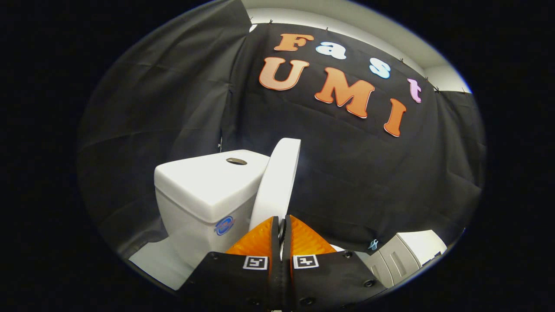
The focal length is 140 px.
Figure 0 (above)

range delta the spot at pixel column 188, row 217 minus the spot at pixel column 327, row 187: -90 cm
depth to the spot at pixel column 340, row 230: 111 cm
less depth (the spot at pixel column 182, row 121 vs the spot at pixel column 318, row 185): the spot at pixel column 182, row 121
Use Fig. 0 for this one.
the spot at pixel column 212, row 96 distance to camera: 92 cm
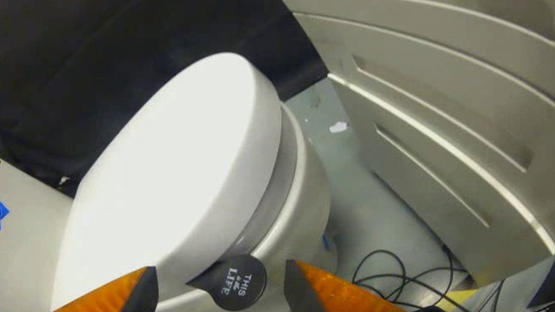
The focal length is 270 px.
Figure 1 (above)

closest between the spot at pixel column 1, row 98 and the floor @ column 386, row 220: the floor @ column 386, row 220
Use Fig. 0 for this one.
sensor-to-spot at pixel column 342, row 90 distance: 87 cm
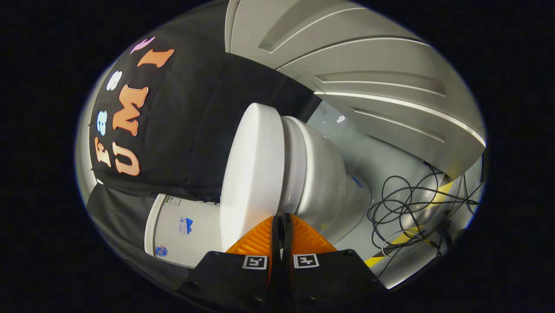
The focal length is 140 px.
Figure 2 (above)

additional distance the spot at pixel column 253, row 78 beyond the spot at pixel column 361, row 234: 40 cm
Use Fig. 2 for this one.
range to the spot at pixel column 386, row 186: 30 cm
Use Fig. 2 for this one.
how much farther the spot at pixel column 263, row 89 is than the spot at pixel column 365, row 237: 49 cm
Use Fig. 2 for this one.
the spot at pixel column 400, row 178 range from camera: 28 cm
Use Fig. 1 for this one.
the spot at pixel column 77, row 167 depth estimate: 117 cm
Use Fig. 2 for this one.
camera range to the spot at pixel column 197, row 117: 73 cm
